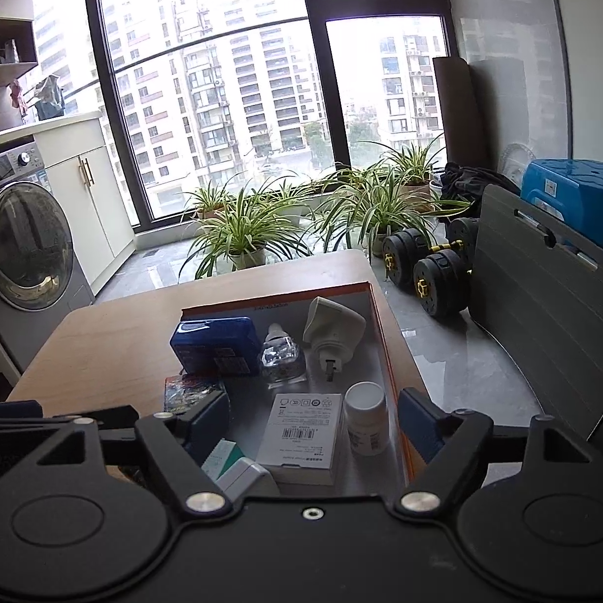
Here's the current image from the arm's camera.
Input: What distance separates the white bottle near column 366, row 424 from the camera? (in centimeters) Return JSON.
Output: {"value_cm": 25}
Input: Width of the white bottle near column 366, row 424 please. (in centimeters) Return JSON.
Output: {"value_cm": 3}
